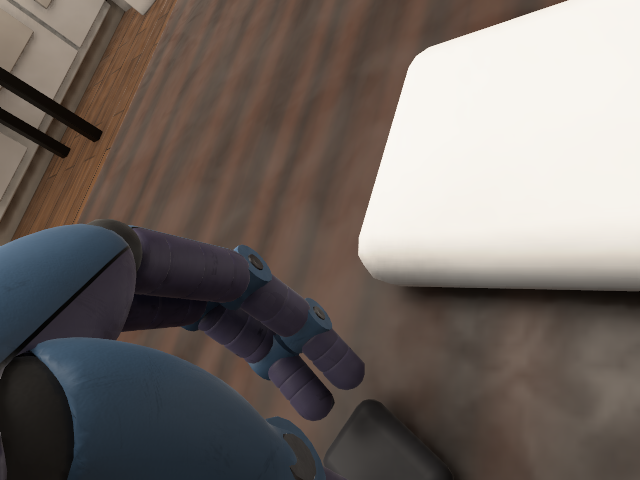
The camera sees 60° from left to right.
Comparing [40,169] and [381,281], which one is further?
[40,169]

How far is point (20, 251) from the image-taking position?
0.102 metres

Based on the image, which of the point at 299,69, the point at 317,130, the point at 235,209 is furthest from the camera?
the point at 299,69

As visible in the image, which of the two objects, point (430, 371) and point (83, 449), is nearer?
point (83, 449)

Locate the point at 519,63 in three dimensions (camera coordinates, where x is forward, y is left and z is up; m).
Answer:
(0.212, -0.076, 0.067)

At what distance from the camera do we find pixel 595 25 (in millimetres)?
196

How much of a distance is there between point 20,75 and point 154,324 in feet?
8.930

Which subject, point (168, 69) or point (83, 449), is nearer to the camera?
point (83, 449)

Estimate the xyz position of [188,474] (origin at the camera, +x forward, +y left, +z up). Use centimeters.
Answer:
(9.0, 2.1, -3.8)

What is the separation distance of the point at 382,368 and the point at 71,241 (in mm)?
154

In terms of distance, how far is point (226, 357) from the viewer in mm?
308

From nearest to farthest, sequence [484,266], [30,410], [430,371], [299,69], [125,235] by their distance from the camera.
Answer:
1. [30,410]
2. [125,235]
3. [484,266]
4. [430,371]
5. [299,69]

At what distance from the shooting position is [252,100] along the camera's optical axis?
430 millimetres

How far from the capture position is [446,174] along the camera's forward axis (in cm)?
21.1

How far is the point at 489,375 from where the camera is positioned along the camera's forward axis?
201mm

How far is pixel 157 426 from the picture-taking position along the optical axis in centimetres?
8.6

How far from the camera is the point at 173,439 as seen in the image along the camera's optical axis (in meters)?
0.088

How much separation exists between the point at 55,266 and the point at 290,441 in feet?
0.194

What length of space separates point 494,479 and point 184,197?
31.7cm

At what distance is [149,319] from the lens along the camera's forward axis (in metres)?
0.165

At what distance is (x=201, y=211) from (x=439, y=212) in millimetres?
237

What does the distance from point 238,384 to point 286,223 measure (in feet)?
0.312

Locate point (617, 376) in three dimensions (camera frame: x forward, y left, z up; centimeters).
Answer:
(17.3, -9.2, -4.2)
